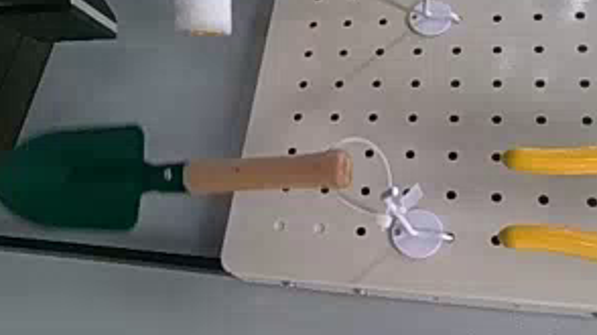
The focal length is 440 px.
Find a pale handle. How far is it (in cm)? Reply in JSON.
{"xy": [315, 171], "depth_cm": 22.0}
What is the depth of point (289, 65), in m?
0.353
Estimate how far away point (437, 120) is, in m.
0.313
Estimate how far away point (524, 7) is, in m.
0.329
